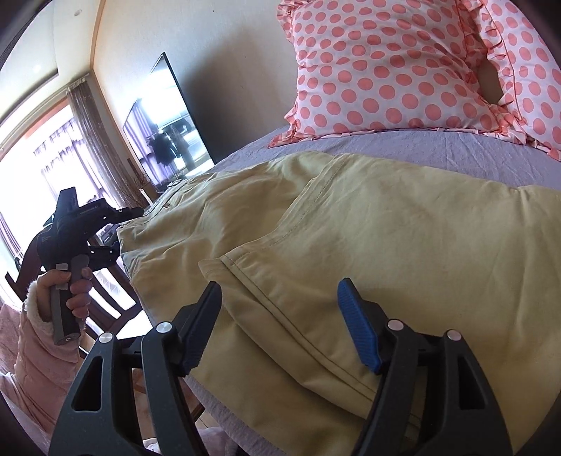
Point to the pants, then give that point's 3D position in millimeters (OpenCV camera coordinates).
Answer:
(368, 239), at (60, 8, 139)

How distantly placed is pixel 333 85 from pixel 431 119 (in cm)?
19.3

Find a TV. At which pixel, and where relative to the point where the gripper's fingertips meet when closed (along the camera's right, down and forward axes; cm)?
(165, 126), offset (-58.4, -55.0, 77.1)

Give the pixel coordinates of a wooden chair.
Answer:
[109,299]

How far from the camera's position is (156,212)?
359mm

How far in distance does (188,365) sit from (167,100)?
102.5cm

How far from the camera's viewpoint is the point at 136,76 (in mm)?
1058

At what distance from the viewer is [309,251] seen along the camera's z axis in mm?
151

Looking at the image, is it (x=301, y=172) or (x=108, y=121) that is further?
(x=108, y=121)

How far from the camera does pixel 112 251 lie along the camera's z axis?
27.5cm

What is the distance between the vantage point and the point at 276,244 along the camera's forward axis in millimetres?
166

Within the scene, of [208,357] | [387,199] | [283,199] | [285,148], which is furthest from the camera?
[285,148]

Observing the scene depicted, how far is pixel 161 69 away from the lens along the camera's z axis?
2.009 ft

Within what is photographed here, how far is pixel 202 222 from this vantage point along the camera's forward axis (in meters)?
0.234

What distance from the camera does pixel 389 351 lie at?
2.40 inches

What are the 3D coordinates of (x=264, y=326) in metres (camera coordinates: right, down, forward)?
(-0.008, 0.052, 0.106)

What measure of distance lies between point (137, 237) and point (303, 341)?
28.7 centimetres

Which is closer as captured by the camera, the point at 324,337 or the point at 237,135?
the point at 324,337

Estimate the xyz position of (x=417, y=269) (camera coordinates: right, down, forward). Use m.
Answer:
(0.080, 0.024, 0.106)

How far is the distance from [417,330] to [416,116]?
13.44 inches
